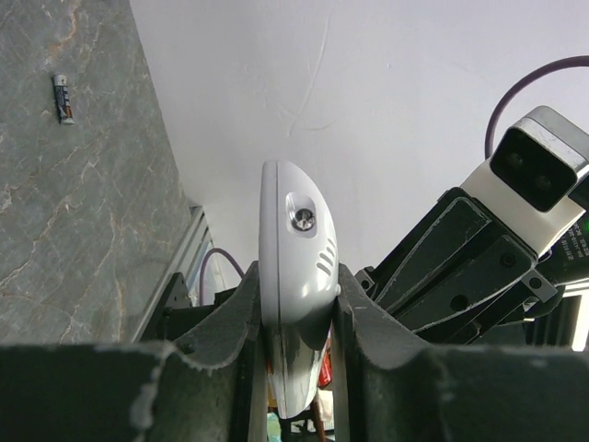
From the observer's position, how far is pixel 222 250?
30.84 inches

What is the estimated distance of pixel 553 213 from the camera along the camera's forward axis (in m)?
0.21

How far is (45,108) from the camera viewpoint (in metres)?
0.33

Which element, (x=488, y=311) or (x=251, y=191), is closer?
(x=488, y=311)

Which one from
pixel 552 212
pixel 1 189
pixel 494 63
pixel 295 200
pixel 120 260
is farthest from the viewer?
pixel 494 63

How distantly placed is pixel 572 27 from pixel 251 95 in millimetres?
527

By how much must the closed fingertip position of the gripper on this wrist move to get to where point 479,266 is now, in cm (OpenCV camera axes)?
(9.4, 0.4, 5.5)

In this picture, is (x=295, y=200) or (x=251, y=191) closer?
(x=295, y=200)

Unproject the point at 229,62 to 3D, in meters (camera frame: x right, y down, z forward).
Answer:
(-0.103, -0.253, 0.635)

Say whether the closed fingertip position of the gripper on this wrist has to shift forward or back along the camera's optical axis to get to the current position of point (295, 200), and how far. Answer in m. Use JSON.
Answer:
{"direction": "back", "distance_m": 0.042}

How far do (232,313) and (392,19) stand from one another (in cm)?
63.9

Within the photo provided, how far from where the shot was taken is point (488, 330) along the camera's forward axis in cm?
22.9

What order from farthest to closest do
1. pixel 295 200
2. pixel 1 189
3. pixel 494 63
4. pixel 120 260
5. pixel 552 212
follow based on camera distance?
pixel 494 63 > pixel 120 260 > pixel 1 189 > pixel 552 212 > pixel 295 200

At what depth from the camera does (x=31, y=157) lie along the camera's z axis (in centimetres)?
30.7

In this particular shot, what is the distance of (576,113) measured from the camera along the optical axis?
0.67m

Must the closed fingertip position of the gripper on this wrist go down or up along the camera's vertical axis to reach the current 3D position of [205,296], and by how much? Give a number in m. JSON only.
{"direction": "down", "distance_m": 0.113}

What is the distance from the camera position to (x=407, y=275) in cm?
21.2

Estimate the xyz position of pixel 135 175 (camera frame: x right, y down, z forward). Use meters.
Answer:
(-0.193, -0.056, 0.490)

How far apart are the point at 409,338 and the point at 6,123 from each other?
322mm

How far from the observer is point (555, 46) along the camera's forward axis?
0.62 m

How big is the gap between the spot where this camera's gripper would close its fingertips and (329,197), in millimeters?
596

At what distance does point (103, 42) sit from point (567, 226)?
0.48m

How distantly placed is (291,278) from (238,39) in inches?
23.88

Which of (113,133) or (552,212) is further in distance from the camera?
(113,133)

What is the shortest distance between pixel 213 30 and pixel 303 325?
617mm

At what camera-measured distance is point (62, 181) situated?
341 mm

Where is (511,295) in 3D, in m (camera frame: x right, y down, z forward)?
(0.124, 0.042, 0.221)
